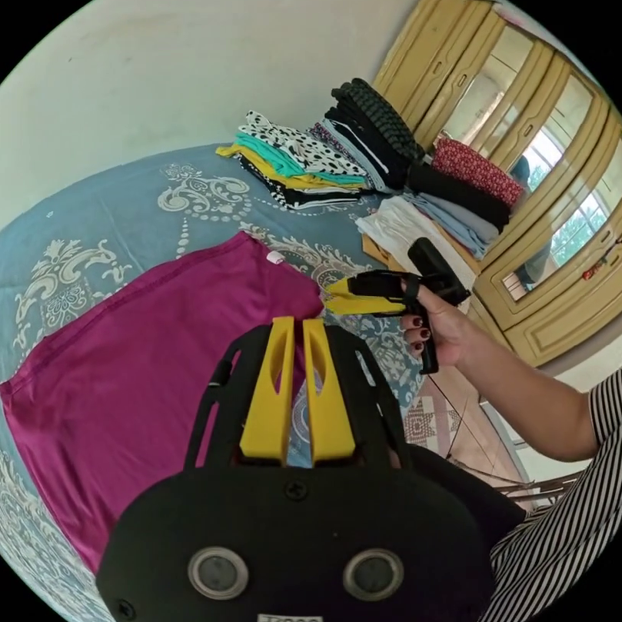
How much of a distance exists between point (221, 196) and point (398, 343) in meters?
0.52

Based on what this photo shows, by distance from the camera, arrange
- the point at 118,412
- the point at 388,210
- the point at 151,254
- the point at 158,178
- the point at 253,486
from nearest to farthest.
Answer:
the point at 253,486 → the point at 118,412 → the point at 151,254 → the point at 158,178 → the point at 388,210

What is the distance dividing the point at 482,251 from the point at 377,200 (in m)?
0.43

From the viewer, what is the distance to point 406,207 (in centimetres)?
64.7

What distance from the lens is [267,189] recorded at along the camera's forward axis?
54.2cm

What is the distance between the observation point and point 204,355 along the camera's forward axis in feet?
0.85

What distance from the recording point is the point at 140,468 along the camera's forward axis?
15.6cm

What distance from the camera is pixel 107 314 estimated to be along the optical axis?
22.5 cm

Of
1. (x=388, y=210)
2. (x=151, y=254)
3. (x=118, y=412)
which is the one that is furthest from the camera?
(x=388, y=210)

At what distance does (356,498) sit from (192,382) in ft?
0.84

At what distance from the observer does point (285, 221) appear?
0.48 meters

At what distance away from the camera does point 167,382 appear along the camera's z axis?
0.731 feet

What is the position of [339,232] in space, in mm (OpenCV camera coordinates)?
(74, -200, 531)

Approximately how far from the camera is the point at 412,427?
0.93 m

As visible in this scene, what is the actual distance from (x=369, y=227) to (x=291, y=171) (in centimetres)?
24.2

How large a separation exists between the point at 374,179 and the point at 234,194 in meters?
0.51

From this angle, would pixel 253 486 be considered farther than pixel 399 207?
No

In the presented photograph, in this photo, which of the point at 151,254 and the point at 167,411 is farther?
the point at 151,254

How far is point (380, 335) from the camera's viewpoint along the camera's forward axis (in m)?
0.39

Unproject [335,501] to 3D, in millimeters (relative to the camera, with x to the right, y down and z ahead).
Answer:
(7, 48, 41)

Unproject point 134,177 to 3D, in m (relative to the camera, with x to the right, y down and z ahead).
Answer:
(-0.469, -0.376, 0.397)

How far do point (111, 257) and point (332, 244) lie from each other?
0.46 meters

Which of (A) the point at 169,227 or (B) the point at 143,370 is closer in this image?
(B) the point at 143,370
